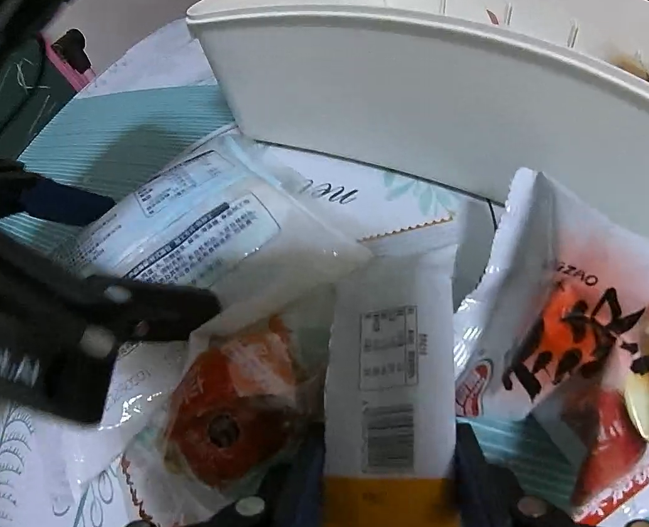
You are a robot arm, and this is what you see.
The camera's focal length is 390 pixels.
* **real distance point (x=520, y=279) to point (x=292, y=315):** 7.3 centimeters.
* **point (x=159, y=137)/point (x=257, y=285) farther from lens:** Point (x=159, y=137).
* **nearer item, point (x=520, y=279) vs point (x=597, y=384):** Point (x=597, y=384).
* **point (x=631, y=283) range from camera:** 7.1 centimeters.
